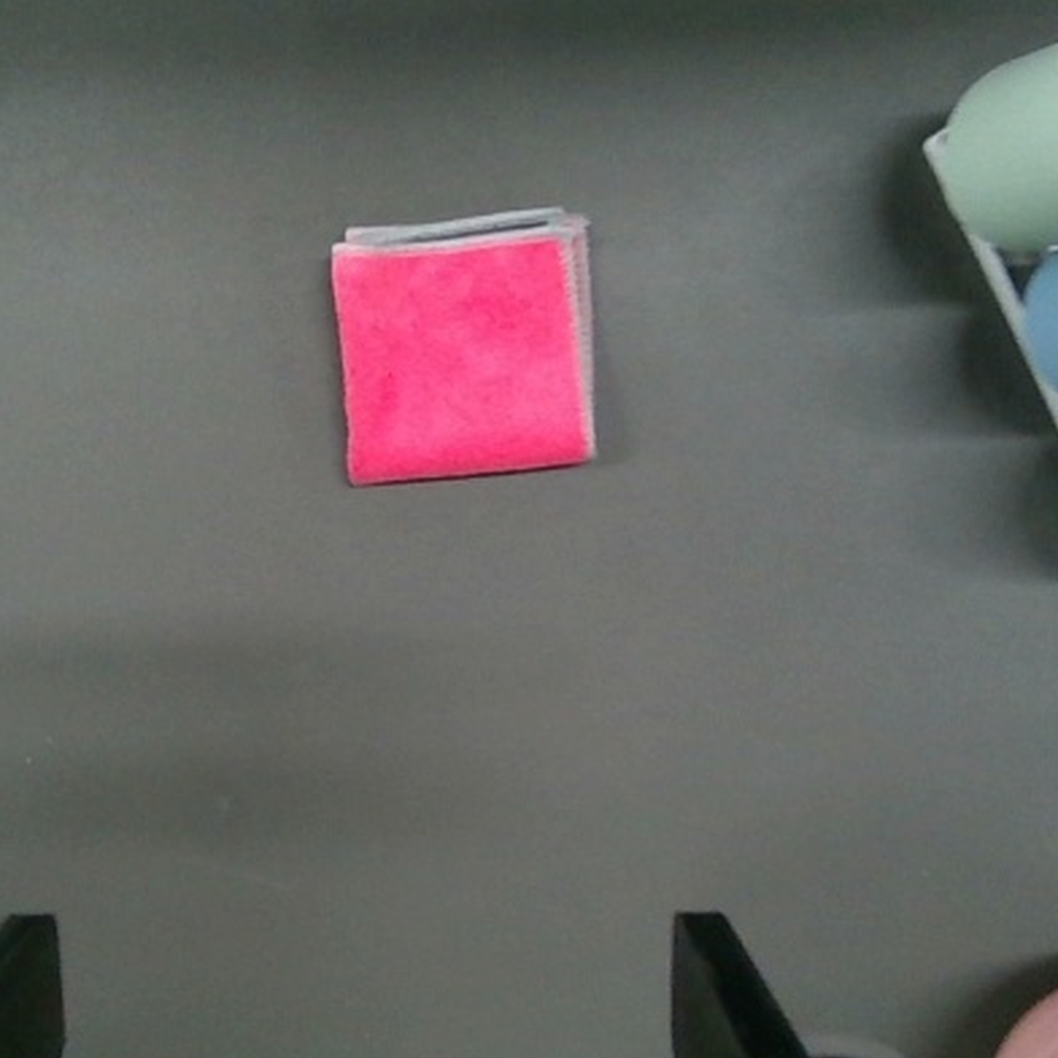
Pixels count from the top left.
Estimate depth: the pink cloth at <457, 314>.
(A) 50.1cm
(B) 90.0cm
(C) 161.5cm

(A) 50.1cm

I'm curious how wide the pink cloth at <457, 314> is.
(A) 11.9cm
(B) 7.6cm

(A) 11.9cm

